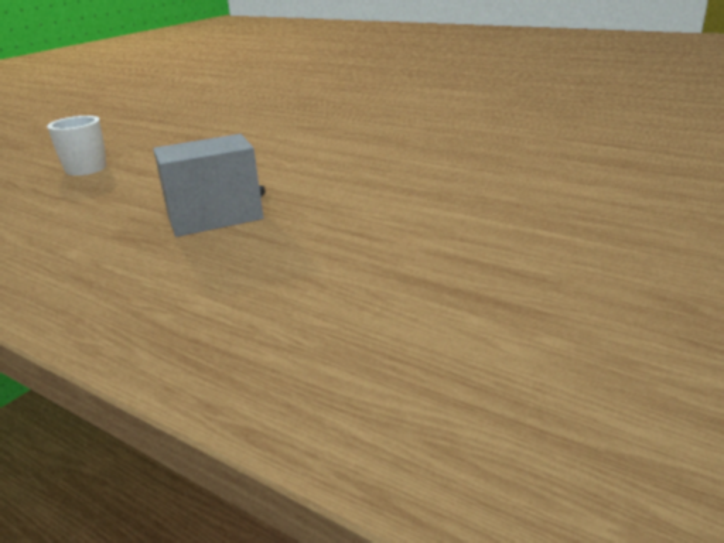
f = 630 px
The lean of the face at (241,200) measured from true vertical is 0°.
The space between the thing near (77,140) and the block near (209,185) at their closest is 16 cm.
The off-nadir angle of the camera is 61°.
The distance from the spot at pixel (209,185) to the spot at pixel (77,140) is 21 cm.
